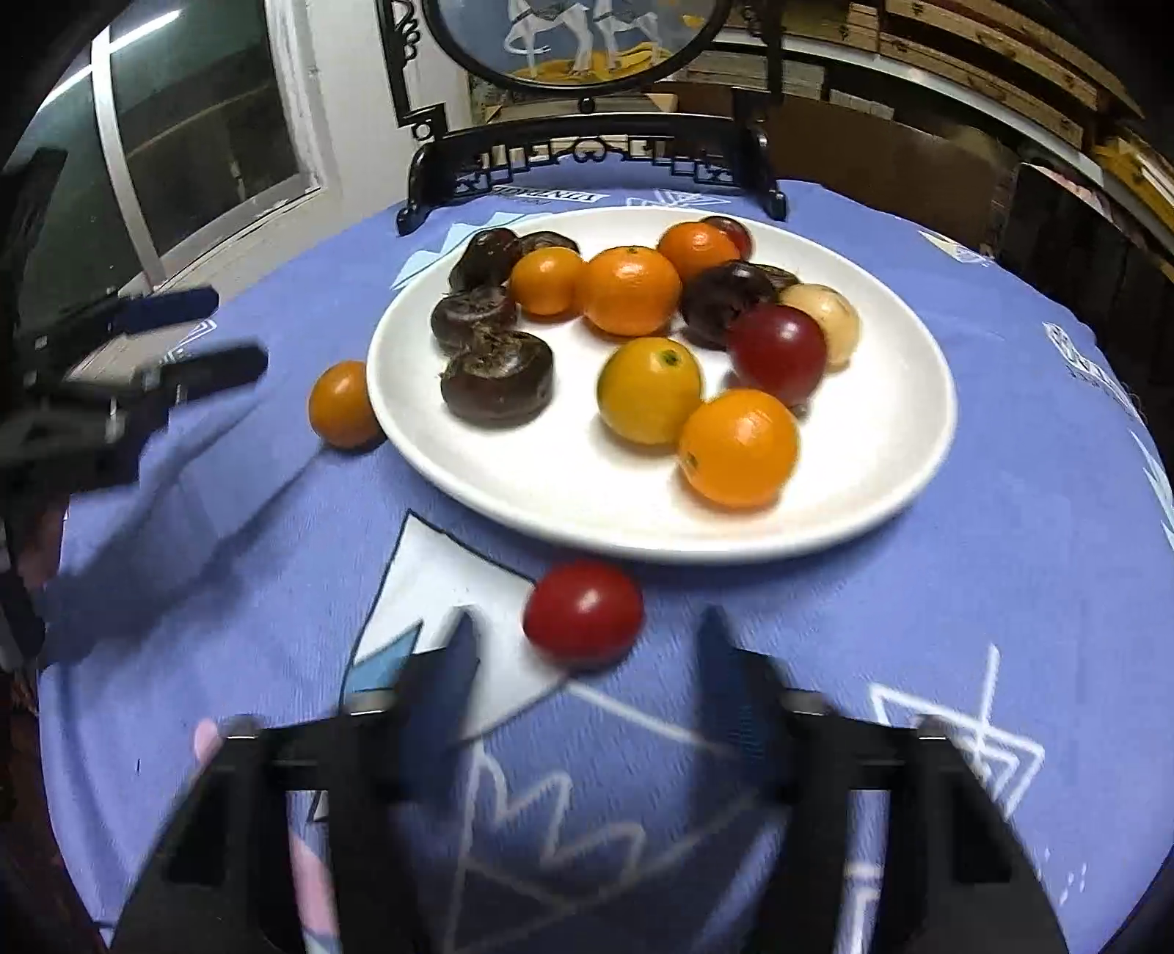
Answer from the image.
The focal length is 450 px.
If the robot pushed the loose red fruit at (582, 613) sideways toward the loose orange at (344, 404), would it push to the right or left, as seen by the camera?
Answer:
left
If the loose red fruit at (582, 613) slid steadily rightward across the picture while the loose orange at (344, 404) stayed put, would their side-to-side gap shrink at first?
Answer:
no
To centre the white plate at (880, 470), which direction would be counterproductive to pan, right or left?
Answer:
left
